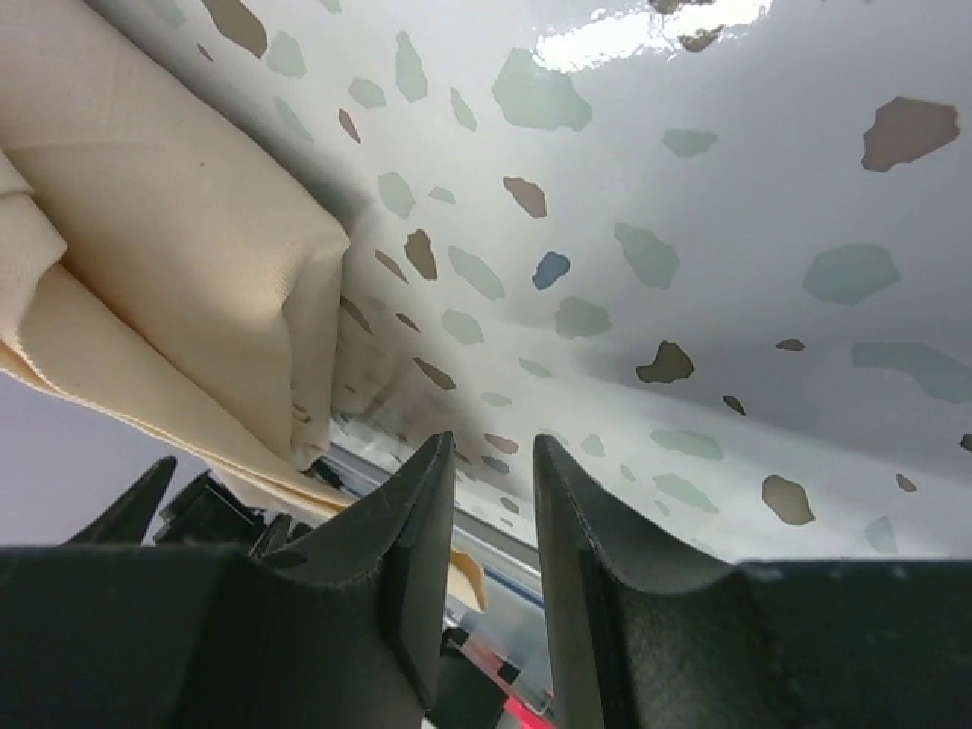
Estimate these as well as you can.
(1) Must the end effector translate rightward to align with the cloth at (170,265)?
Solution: nope
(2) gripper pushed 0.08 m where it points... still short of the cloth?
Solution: nope
